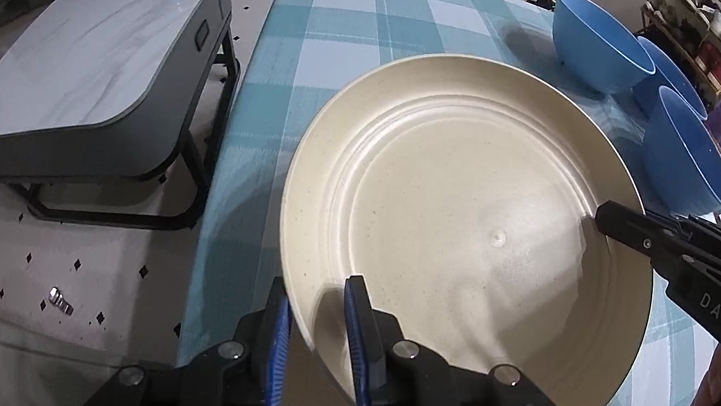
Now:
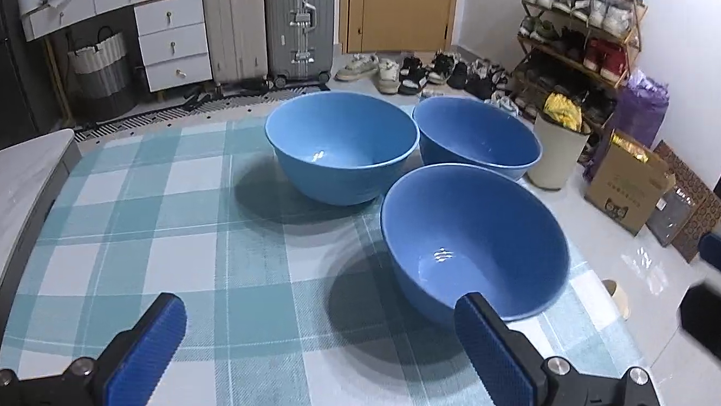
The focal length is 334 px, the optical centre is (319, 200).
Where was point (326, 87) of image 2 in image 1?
out of view
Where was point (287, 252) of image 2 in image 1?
hidden
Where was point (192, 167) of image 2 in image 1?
[452, 8]
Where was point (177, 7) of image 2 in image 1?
out of view
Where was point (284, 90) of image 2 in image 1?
out of view
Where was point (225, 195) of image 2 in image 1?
[500, 43]
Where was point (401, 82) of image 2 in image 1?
hidden
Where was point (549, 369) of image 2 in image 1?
on the gripper
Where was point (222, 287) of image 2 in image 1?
hidden
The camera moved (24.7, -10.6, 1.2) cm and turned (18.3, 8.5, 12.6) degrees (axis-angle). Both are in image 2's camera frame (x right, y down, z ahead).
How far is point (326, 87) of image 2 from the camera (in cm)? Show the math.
In image 1: out of view, so can't triangulate
Depth by eye ≈ 170.4 cm
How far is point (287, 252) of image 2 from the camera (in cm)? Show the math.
In image 1: hidden, so can't triangulate
Depth by eye ≈ 33.2 cm
